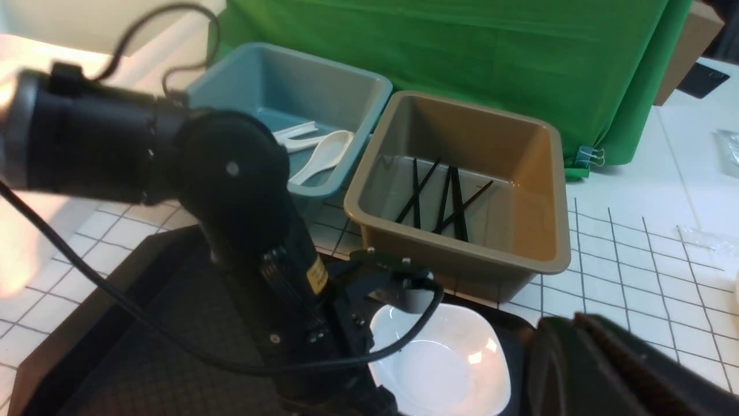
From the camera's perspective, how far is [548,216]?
596 millimetres

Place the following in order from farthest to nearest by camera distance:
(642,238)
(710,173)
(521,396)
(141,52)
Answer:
(710,173)
(642,238)
(141,52)
(521,396)

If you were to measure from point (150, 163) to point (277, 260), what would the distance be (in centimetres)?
8.4

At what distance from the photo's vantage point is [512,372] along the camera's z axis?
51.4 cm

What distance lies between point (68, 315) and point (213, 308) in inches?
5.04

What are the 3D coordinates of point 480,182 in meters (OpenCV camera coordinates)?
(0.147, -0.052, 0.760)

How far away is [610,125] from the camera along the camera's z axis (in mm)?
775

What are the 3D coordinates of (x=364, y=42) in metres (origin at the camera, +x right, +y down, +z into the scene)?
(-0.022, -0.256, 0.765)

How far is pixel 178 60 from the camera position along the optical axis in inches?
26.26

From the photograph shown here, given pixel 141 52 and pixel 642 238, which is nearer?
pixel 141 52

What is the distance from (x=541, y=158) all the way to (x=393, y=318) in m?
0.336

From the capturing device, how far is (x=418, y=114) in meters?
0.746

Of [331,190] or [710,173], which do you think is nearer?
[331,190]

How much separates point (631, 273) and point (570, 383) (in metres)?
0.640

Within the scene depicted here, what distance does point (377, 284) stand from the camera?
14.52 inches

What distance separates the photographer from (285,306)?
12.04 inches

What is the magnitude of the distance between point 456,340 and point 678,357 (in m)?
0.247

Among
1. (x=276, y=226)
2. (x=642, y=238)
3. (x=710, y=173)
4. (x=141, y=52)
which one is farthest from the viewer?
(x=710, y=173)

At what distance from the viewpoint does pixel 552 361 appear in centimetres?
9.3

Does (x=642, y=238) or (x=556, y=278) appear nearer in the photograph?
(x=556, y=278)

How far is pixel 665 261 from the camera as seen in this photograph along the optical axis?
686mm

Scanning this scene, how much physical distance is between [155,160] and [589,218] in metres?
0.624

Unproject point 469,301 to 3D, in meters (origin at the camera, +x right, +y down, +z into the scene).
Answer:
(0.098, 0.091, 0.572)
